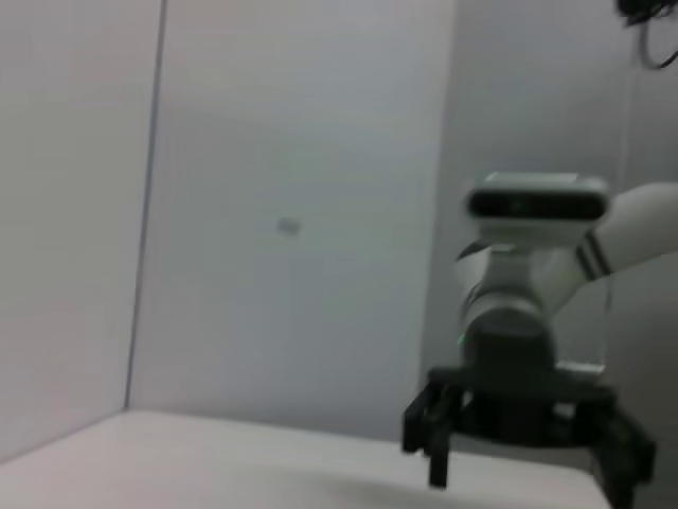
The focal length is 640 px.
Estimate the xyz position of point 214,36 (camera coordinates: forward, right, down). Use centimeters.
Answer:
(82.6, -14.9, -28.1)

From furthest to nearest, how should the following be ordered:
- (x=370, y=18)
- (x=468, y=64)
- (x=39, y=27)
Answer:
(x=468, y=64) > (x=370, y=18) > (x=39, y=27)

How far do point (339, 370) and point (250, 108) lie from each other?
0.361 metres

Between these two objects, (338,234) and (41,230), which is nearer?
(41,230)

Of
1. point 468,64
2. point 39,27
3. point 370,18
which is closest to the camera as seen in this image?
point 39,27

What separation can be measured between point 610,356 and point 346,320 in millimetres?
570

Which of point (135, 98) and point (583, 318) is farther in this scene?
point (583, 318)

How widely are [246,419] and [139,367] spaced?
6.09 inches

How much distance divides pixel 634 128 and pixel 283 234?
681mm

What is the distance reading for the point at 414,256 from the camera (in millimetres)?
860

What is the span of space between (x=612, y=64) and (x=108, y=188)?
2.855ft

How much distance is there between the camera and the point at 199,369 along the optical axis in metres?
0.845

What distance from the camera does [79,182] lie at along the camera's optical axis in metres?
0.704

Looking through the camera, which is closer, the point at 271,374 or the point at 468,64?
the point at 271,374

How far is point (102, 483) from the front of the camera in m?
0.606

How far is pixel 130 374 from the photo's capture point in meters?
0.850

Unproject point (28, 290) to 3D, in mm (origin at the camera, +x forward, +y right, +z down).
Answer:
(644, -300, 32)

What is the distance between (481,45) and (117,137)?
669 mm

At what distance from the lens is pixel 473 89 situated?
1.130 m

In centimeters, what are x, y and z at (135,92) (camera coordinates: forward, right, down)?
(78.6, -23.8, -19.9)

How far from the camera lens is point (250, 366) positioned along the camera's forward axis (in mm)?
847

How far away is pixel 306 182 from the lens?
0.839 metres

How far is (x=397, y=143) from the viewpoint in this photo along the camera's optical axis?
2.775 feet
